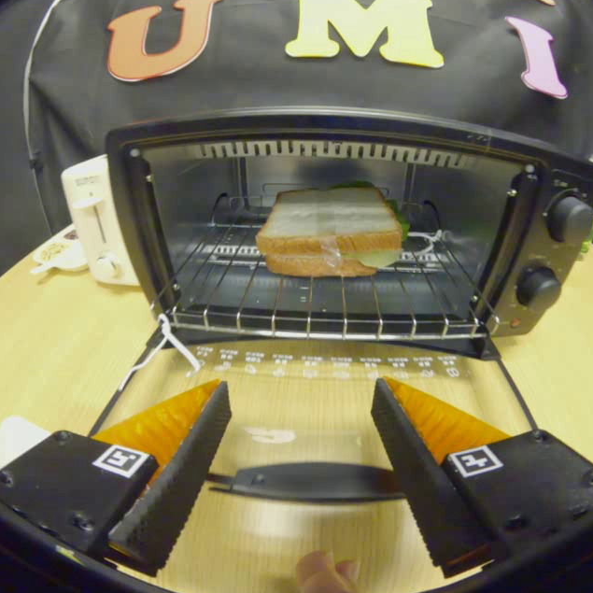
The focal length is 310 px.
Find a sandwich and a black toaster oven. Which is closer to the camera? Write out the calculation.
Sandwich: pixel (331, 233), depth ≈ 19.6 cm
Black toaster oven: pixel (489, 191), depth ≈ 17.6 cm
Comparison: 17.6 < 19.6
Answer: black toaster oven
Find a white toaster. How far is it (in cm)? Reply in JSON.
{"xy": [87, 177], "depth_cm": 21.9}
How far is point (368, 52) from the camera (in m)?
0.450
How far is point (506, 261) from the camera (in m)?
0.172
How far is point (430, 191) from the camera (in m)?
0.300
